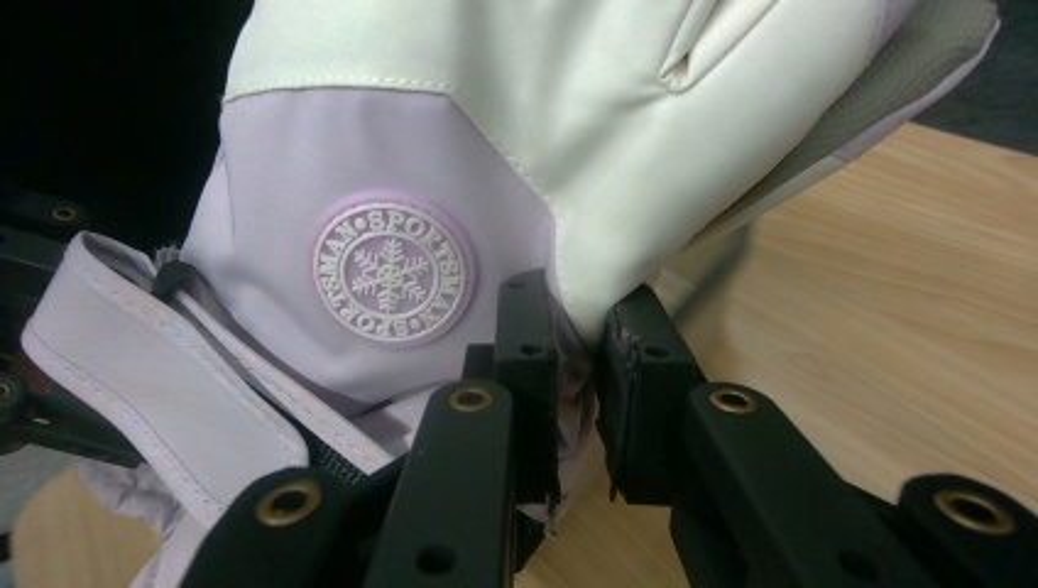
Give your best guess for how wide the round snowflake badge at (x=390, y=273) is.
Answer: It's about 2.7 cm across.
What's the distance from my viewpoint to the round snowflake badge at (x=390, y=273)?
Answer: Close to 9.4 cm.
